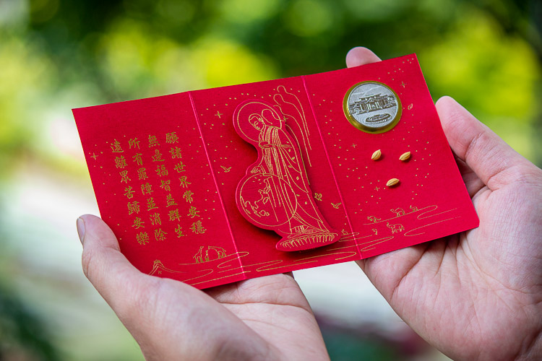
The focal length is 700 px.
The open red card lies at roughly 35.3 centimeters from the camera.
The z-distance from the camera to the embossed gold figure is 35.2 centimeters.
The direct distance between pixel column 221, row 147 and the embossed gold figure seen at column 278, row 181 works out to 3.4 centimeters.
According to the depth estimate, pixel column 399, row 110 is 37.5 centimeters from the camera.
